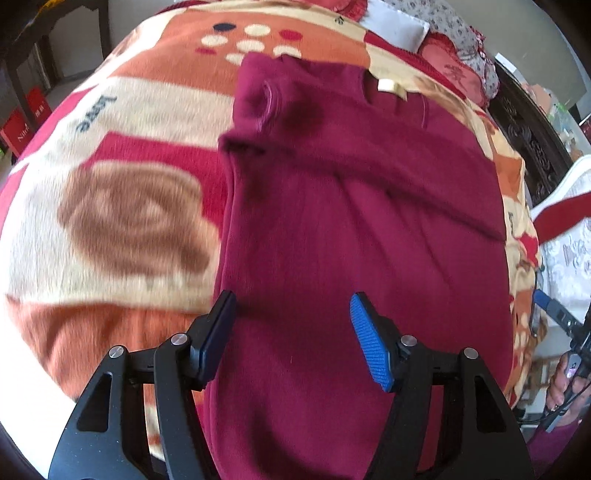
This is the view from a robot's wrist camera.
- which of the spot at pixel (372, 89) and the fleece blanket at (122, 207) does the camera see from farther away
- the spot at pixel (372, 89)
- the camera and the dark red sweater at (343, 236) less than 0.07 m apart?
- no
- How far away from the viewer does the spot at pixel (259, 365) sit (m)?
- 0.122 m
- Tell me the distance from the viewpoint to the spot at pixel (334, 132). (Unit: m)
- 0.187 m
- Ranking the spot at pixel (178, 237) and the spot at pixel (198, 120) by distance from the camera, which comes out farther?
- the spot at pixel (198, 120)
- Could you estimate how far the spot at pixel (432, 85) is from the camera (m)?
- 0.275 m
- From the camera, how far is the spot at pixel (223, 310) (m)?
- 0.095 m
